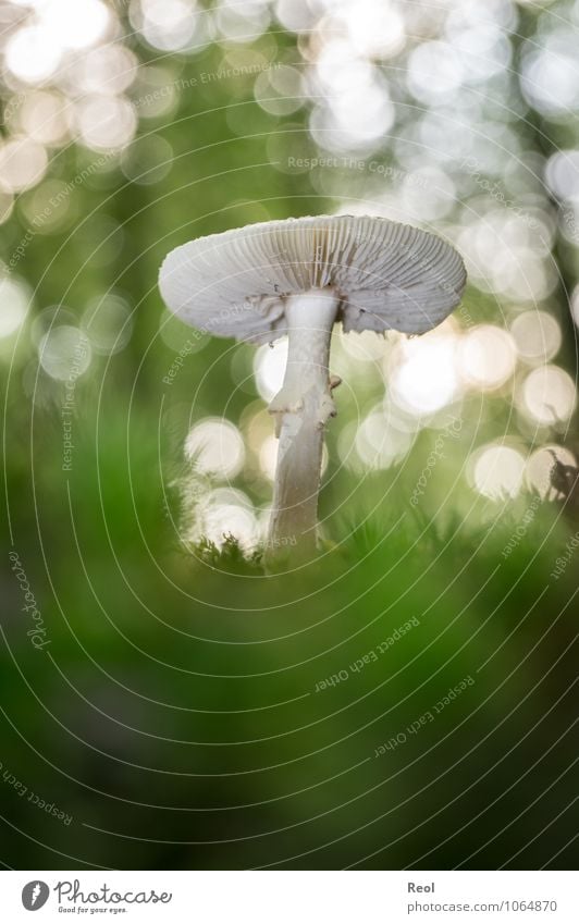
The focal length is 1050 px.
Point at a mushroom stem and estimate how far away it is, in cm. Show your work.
Location: (303, 422)
Edges: (292, 557), (316, 290)
Size in pixels = √((316 - 292)² + (557 - 290)²) = 268 px
Actual size ≈ 7.9 cm
Distance from the camera = focal length × actual size / size in pixels = 1050 × 7.9 / 268 = 31.0 cm
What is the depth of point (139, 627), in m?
0.162
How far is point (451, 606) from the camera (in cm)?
16.8
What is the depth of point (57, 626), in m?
0.162
